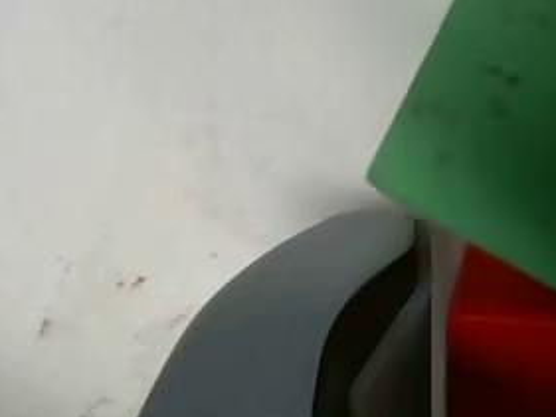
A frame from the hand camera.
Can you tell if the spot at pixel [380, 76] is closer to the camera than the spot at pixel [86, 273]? yes
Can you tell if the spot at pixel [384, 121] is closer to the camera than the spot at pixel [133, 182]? yes
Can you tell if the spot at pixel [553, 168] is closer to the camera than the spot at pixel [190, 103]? yes
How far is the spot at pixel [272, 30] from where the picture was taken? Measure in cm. about 14.1 cm
